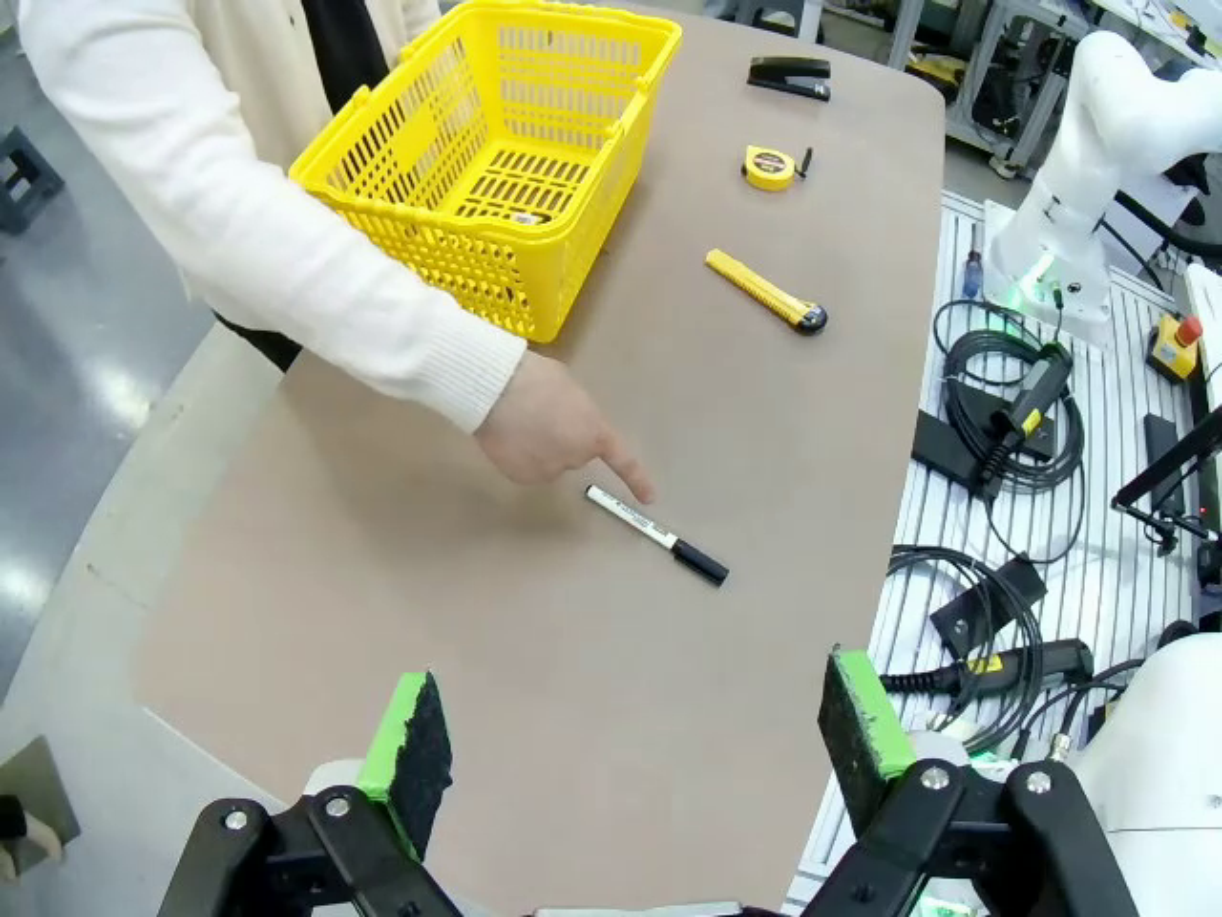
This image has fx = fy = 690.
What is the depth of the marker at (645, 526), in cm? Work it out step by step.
Physical size ≈ 13.9 cm
Edges: (587, 487), (725, 580)
Size in pixels = √((725 − 587)² + (580 − 487)²) = 166 px
Depth = focal length × physical size / size in pixels = 690 × 13.9 / 166 = 57.8 cm
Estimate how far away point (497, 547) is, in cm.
56.5
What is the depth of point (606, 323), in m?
0.666
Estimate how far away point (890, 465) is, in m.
0.598
